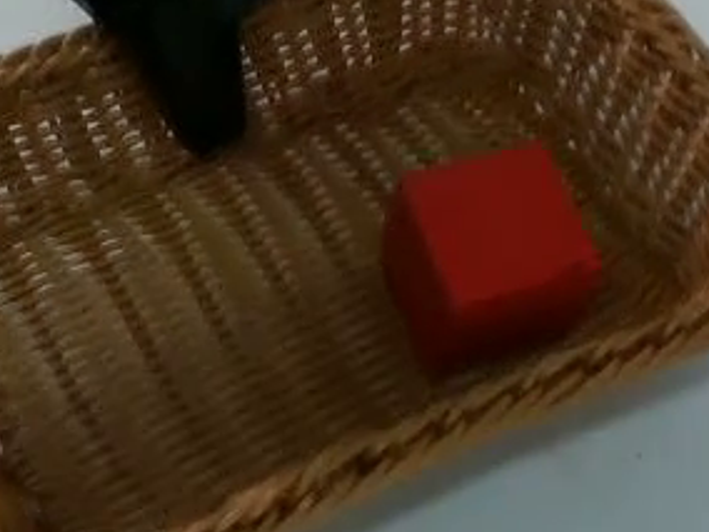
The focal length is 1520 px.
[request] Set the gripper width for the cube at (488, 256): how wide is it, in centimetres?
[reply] 7.2cm
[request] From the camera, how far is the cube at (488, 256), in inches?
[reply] 19.0in
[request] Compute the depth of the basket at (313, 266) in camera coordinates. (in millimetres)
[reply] 547mm
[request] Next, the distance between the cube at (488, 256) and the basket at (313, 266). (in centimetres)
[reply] 8.3cm
